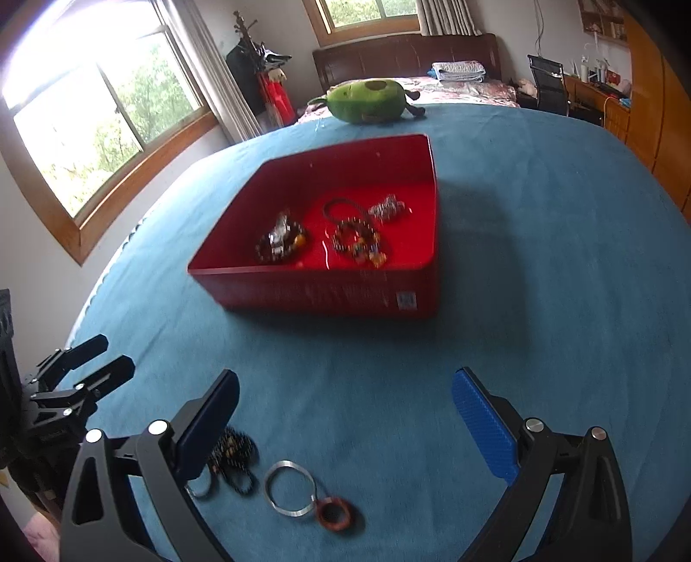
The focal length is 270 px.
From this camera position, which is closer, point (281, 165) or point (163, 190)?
point (281, 165)

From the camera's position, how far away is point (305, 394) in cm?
21.1

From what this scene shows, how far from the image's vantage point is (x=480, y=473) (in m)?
0.138

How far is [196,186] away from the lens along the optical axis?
0.622 m

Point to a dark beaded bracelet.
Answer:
[235, 453]

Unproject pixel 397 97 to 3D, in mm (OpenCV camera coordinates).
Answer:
(117, -433, 455)

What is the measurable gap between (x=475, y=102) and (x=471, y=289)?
188.7cm

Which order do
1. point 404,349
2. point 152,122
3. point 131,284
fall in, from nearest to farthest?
point 404,349, point 131,284, point 152,122

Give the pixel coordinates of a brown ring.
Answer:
(333, 513)

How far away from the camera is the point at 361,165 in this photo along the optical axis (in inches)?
13.57

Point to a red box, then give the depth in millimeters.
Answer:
(319,292), 217 millimeters

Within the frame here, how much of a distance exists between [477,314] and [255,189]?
0.332 meters

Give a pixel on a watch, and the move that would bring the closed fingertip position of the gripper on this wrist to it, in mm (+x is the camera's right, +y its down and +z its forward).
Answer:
(281, 241), offset (-78, -100, 181)

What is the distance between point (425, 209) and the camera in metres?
0.300

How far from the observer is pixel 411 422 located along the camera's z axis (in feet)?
0.577

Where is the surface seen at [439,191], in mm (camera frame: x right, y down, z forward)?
(124, -134, 311)

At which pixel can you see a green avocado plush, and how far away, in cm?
[367, 100], 46.1 cm

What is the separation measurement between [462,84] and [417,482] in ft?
7.976

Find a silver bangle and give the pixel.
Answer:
(290, 488)

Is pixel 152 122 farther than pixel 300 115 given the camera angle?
No

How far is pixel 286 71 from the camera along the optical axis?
2000 mm

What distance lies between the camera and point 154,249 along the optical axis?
0.476m

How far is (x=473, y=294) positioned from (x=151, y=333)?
0.417 m
